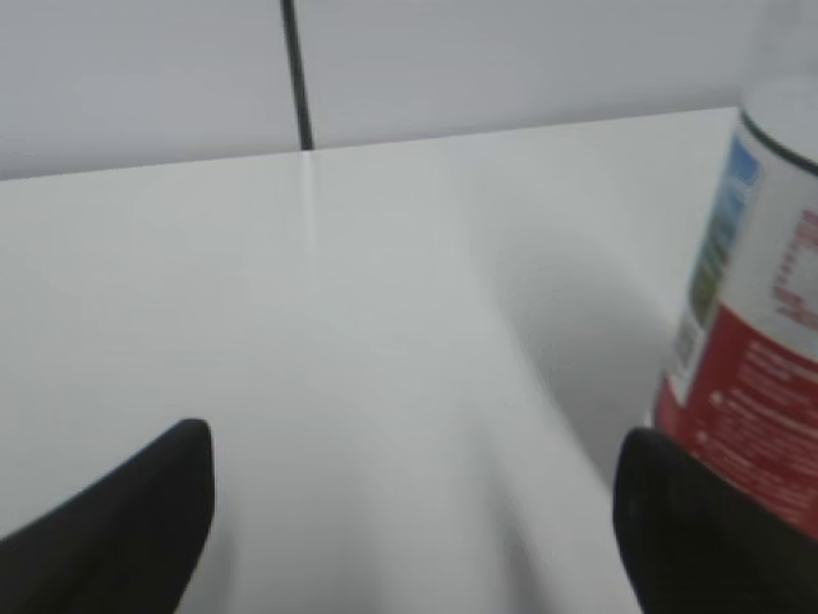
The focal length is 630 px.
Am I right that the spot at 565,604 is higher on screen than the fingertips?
No.
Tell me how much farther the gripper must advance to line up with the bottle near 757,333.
Around 1.5 cm forward.
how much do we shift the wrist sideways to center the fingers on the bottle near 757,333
Roughly 6.6 cm to the right.
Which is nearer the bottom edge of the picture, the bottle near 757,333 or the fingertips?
The fingertips are closer to the bottom edge than the bottle near 757,333.
